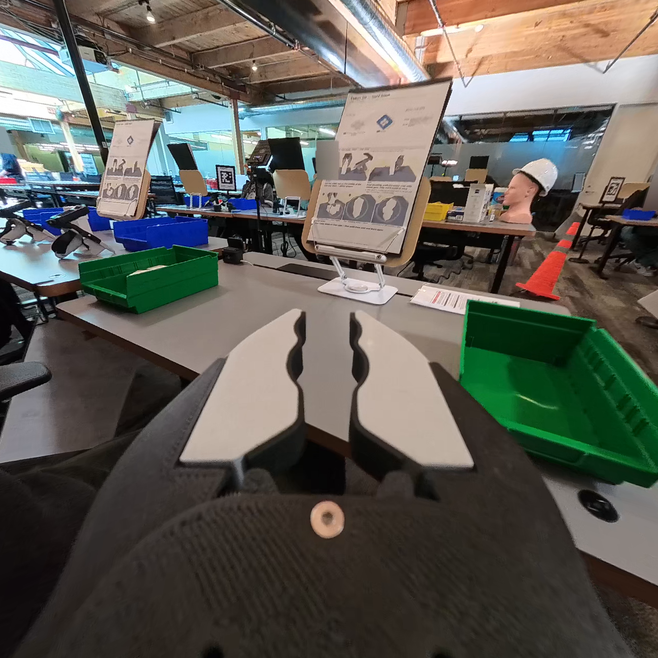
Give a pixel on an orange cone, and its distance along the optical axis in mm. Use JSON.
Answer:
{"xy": [545, 268], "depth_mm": 2726}

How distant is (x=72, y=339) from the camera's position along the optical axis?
832mm

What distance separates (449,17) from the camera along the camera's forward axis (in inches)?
160.97

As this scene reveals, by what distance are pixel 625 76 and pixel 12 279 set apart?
8.590 meters

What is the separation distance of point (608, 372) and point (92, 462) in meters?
0.771

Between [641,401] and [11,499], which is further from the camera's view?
[641,401]

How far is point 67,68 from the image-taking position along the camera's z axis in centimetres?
464.9

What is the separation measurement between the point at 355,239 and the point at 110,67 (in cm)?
679.7

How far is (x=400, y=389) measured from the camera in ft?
0.277

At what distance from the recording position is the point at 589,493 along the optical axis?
31.9 cm

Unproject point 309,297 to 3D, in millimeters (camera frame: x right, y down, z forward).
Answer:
(-57, -93, 825)

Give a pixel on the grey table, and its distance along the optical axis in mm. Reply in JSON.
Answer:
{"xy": [220, 331], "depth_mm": 635}

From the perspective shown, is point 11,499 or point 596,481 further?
point 596,481

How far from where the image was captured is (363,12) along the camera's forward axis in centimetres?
310.2

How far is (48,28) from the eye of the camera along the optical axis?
4.366 m

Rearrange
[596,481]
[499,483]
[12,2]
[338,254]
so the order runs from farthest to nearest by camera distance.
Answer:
[12,2], [338,254], [596,481], [499,483]

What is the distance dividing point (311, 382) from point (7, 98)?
289.96 inches

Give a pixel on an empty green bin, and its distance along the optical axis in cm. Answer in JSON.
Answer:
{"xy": [555, 395], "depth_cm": 46.2}

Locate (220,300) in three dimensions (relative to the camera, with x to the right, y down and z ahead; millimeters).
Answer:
(-310, -83, 790)

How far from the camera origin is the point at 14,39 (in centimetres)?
421.3
